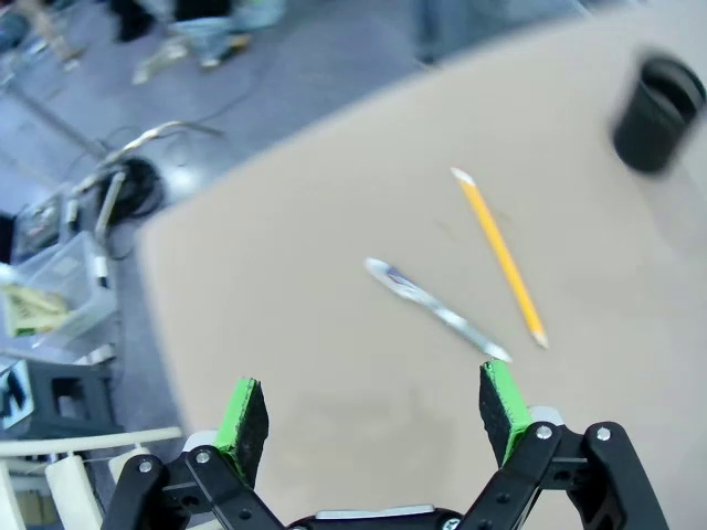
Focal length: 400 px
[INFO] distance camera to the spot at x=555, y=150: 35.3 centimeters
[INFO] camera range to the silver-white pen at x=438, y=313: 33.4 centimeters
[INFO] camera depth of the pencil at x=498, y=253: 33.7 centimeters
[INFO] the spot at x=285, y=400–the pencil at x=498, y=253 distance: 23.3 centimeters
[INFO] the spot at x=407, y=394 depth estimate: 32.8 centimeters
[INFO] depth of the spot at x=46, y=349: 149.3 centimeters
